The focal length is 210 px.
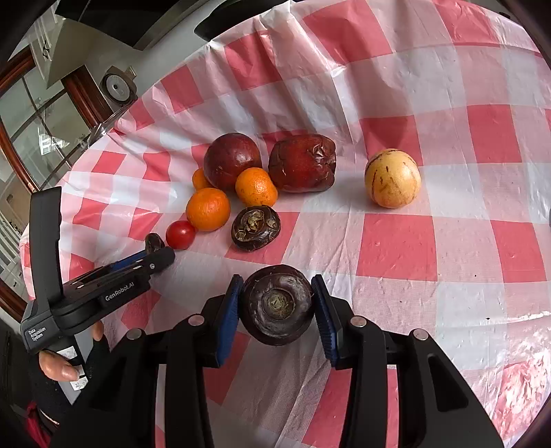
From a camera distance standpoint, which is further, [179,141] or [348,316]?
[179,141]

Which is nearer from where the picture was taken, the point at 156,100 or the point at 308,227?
the point at 308,227

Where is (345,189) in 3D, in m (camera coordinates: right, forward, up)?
(0.062, 0.185, 0.037)

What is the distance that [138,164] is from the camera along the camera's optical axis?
297 mm

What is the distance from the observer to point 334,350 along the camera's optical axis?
0.068 m

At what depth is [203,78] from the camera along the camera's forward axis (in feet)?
0.580

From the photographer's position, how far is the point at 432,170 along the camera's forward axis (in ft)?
0.488

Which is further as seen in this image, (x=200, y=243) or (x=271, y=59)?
(x=200, y=243)

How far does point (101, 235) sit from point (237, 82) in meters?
0.304

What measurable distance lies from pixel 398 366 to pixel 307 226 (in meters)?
0.128

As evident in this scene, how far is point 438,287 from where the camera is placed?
0.099 metres

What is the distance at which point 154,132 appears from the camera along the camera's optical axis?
26.6cm

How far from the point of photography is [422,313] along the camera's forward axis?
0.311 ft

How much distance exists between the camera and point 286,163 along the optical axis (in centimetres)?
17.1

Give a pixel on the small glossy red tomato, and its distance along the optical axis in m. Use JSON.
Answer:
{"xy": [180, 234], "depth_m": 0.199}

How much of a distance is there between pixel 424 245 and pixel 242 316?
125 millimetres

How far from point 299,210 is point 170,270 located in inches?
5.78

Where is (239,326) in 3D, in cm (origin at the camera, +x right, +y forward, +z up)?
(-2.6, 13.5, -6.7)
